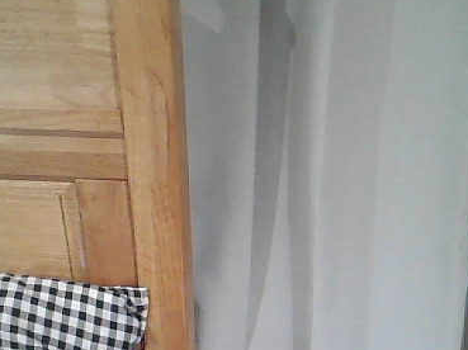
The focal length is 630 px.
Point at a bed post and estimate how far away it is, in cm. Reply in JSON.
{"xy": [146, 27], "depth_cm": 67.9}
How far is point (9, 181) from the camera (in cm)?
76.6
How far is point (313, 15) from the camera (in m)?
0.747
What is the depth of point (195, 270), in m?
0.915
